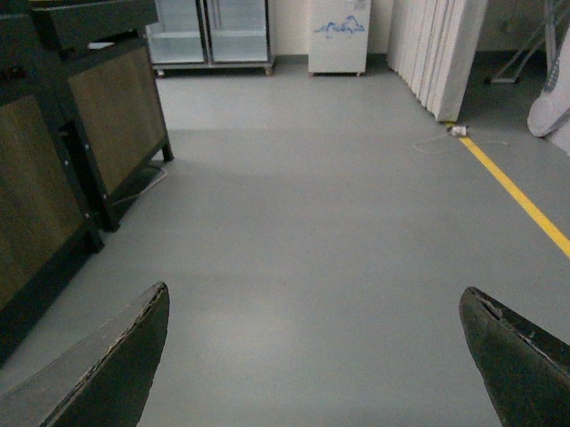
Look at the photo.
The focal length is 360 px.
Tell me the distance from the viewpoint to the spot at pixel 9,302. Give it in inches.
about 35 in
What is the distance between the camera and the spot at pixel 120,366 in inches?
about 3 in
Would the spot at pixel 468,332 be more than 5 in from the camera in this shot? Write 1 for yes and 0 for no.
0
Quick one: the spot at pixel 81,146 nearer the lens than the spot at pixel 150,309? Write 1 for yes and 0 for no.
0
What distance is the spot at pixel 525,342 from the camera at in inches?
about 3 in
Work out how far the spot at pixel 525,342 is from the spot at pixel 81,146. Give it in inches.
about 50 in
